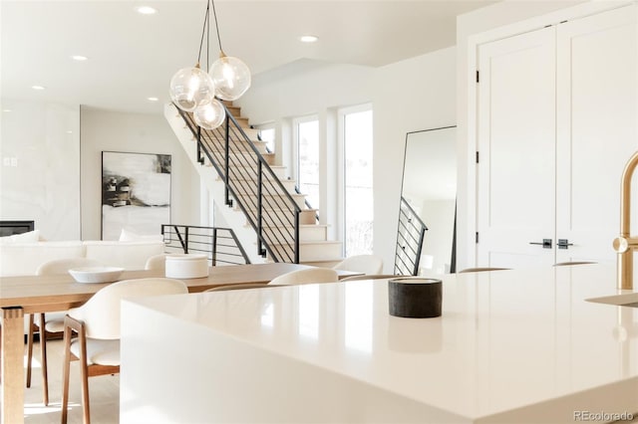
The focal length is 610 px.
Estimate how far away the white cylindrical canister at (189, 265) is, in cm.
348.2
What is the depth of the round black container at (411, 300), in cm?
108.5
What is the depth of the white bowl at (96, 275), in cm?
324.6
